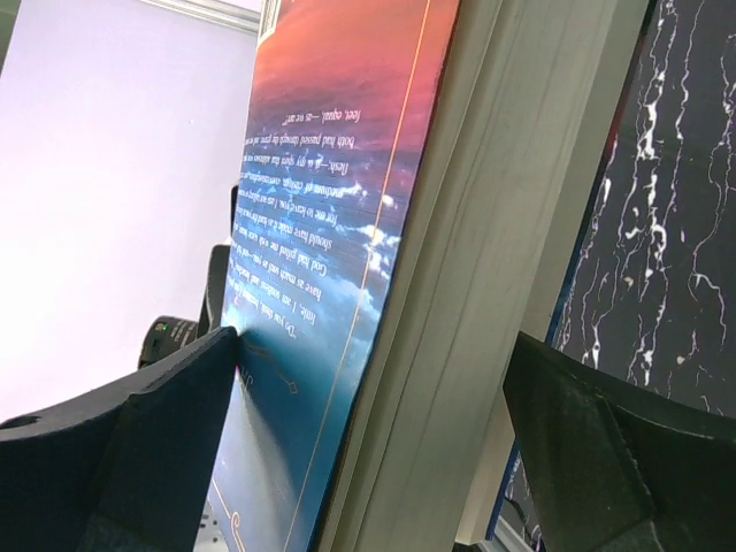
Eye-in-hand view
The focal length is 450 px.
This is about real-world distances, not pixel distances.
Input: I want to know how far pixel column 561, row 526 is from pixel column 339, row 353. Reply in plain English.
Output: Roughly 2.5 inches.
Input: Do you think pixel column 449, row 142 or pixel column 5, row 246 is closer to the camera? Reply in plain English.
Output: Pixel column 449, row 142 is in front.
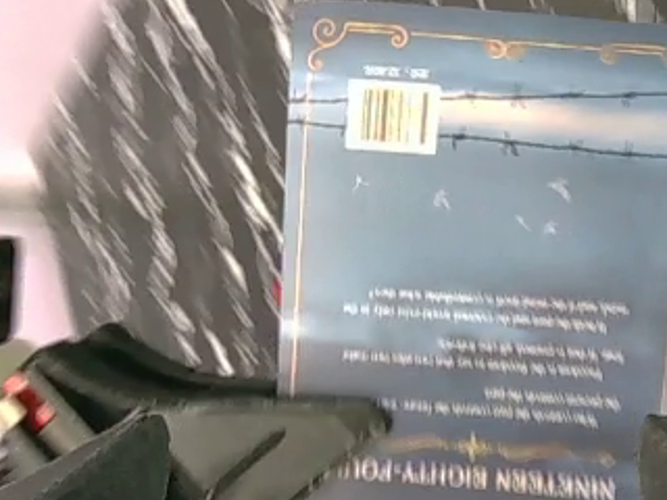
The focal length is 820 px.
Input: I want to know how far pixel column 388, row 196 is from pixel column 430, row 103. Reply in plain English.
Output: Roughly 1.4 inches.
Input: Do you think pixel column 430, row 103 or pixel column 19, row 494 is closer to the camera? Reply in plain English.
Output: Pixel column 19, row 494 is in front.
